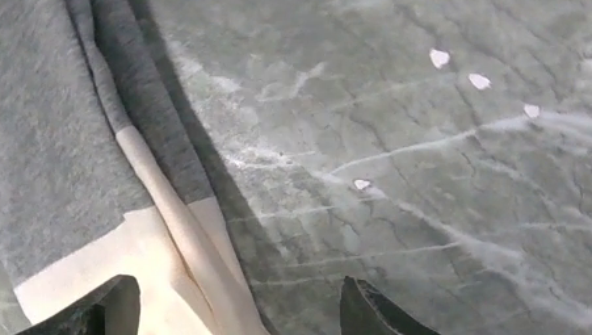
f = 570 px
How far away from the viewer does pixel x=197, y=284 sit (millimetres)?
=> 157 mm
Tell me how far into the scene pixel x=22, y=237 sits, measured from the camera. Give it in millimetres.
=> 178 mm
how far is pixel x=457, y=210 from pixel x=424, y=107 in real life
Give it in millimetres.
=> 26 mm
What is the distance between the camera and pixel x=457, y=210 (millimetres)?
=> 141 mm
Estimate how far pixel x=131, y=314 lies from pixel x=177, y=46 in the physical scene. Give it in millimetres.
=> 76 mm
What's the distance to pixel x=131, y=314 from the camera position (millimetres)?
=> 153 mm
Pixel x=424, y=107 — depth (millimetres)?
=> 141 mm
